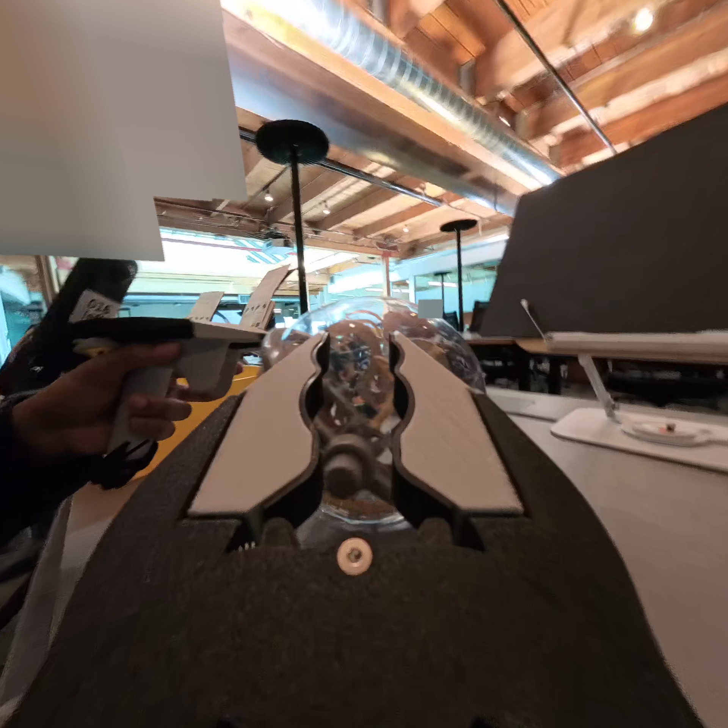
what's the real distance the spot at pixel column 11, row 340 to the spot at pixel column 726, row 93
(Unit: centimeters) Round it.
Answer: 951cm
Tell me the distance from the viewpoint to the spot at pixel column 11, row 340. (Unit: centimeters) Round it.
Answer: 433cm
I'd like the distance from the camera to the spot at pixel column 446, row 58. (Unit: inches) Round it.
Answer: 118in
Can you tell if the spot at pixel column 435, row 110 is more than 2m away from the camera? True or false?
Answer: True
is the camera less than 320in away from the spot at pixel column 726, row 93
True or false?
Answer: True
